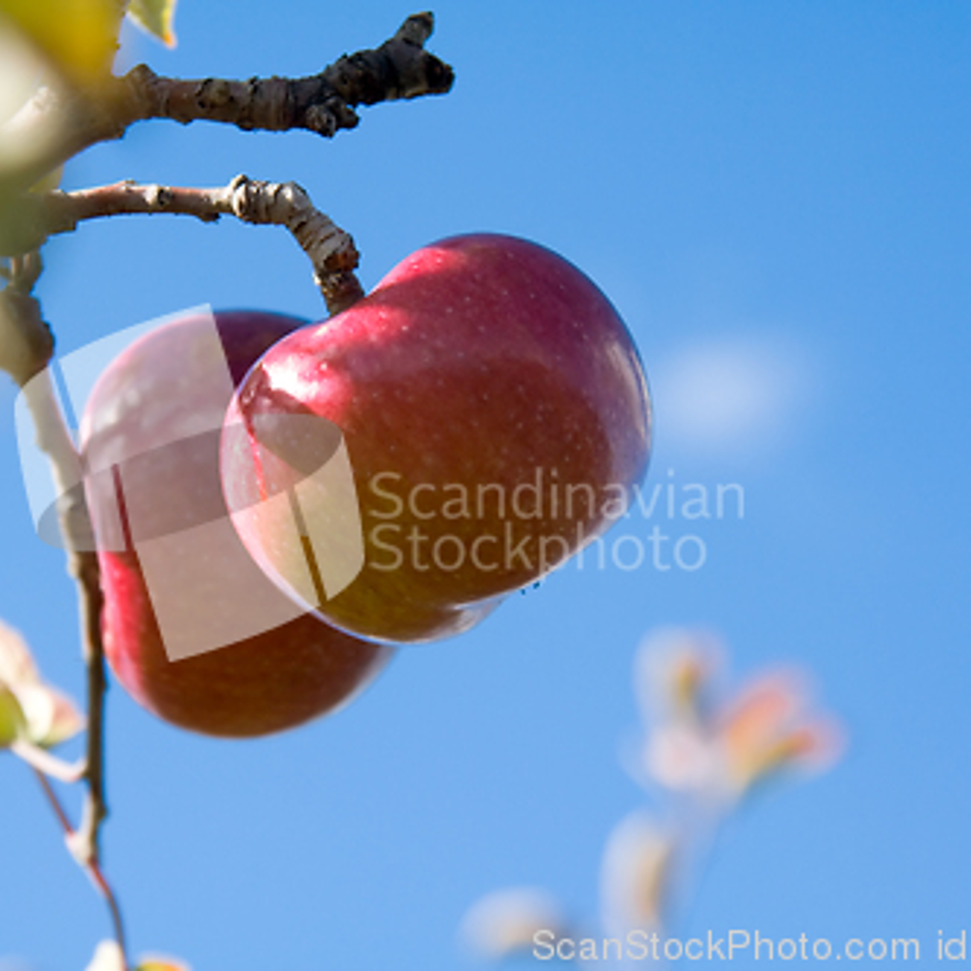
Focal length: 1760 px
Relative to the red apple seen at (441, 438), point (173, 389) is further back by 0.085 metres.
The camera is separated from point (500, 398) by 0.290 metres.
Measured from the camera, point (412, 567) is 0.297 metres away.
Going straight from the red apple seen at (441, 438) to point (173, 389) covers 0.101 metres.
